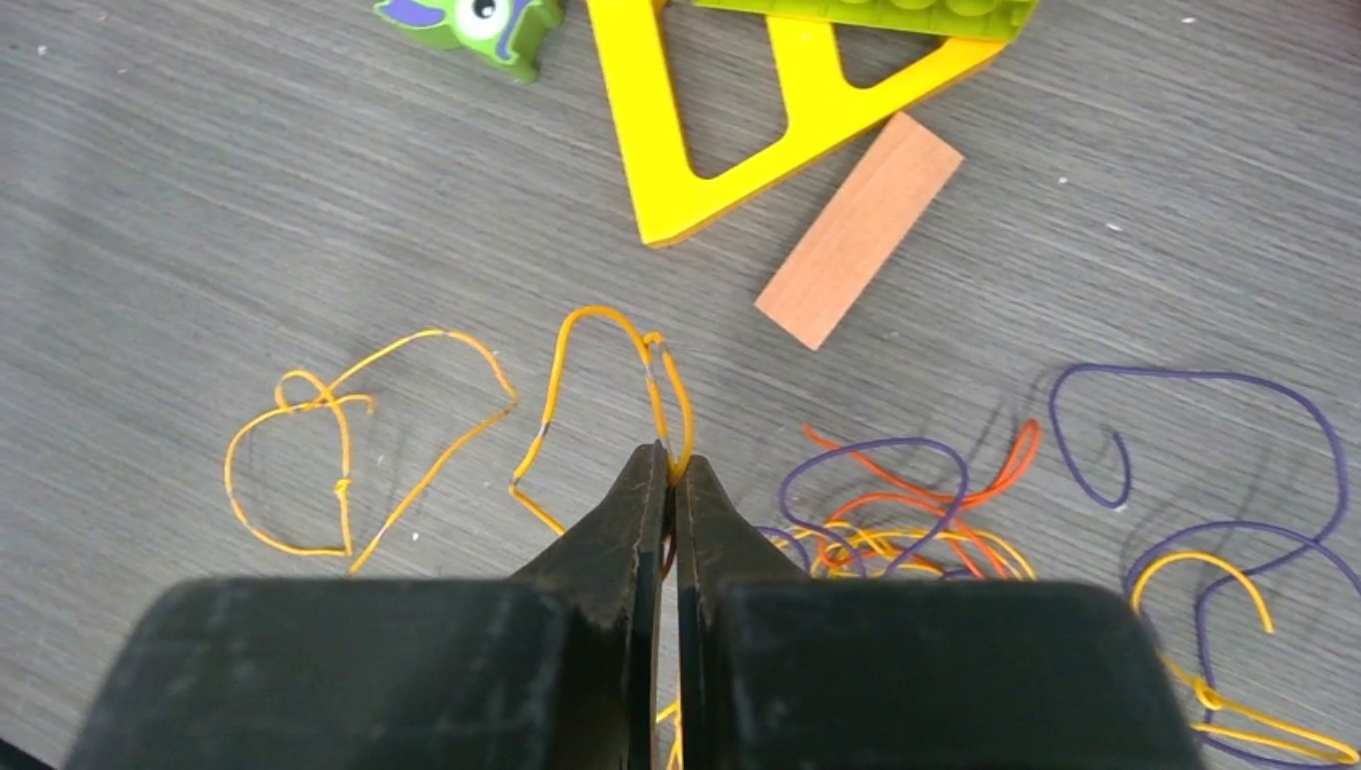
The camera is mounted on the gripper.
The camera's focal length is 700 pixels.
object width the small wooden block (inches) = 1.0
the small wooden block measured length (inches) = 2.9
